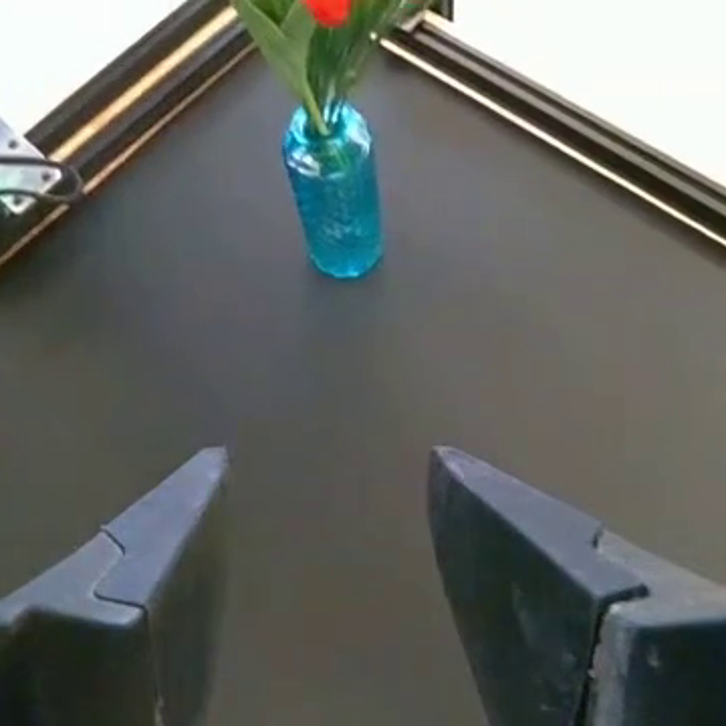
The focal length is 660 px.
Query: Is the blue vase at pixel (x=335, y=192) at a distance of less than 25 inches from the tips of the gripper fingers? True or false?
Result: True.
